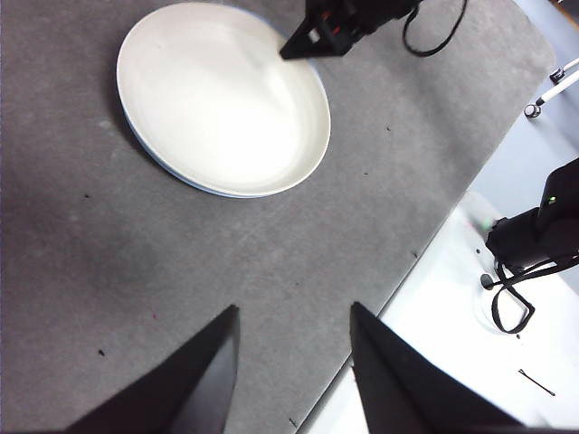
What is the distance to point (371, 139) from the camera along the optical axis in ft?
1.622

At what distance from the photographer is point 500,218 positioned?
1.781 ft

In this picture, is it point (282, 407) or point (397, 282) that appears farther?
point (397, 282)

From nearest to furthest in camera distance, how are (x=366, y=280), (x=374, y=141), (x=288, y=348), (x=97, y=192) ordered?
(x=97, y=192) < (x=288, y=348) < (x=366, y=280) < (x=374, y=141)

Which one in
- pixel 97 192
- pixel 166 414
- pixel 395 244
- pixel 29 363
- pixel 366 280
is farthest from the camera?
pixel 395 244

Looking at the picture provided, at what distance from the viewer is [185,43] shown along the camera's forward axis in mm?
412

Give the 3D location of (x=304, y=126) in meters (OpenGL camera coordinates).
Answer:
(0.009, 0.099, -0.443)

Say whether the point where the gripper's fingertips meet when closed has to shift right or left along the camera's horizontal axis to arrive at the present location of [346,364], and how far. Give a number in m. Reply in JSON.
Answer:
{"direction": "right", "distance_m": 0.044}

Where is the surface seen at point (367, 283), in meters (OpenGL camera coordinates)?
(0.073, -0.067, -0.417)

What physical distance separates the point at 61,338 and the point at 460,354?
0.369 meters

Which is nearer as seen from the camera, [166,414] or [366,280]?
[166,414]

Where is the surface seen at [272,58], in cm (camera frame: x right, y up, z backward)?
(-2.6, 17.4, -45.0)

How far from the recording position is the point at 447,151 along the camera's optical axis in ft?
1.790

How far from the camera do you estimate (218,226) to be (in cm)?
36.9

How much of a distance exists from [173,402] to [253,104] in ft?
1.273

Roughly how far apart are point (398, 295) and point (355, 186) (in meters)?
0.126

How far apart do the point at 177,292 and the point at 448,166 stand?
1.242 feet

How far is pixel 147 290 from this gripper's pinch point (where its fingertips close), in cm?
23.4

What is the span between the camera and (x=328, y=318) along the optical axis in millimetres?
385

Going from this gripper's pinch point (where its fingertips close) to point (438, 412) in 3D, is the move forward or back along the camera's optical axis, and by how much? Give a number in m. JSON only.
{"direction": "back", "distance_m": 0.054}

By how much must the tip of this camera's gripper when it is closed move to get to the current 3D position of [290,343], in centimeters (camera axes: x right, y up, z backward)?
(-0.6, -8.1, -23.7)

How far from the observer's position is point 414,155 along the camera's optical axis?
1.693 ft

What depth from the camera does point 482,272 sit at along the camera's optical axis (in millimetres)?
491

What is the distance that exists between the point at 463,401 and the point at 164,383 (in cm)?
5.5

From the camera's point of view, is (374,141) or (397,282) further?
(374,141)

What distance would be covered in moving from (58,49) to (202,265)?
22.9 cm

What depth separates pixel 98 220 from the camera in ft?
1.065
